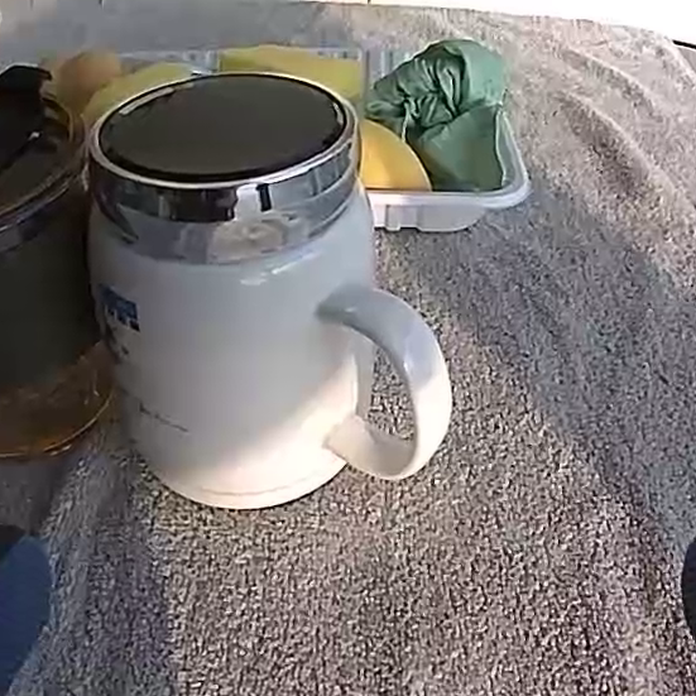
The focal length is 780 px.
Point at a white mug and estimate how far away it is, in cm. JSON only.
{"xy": [244, 313], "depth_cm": 20.0}
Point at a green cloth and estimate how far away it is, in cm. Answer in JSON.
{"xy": [440, 96], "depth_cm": 39.9}
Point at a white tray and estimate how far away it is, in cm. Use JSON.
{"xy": [398, 211], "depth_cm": 36.0}
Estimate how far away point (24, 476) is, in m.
0.254
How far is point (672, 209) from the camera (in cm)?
40.1
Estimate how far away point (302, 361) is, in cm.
21.4
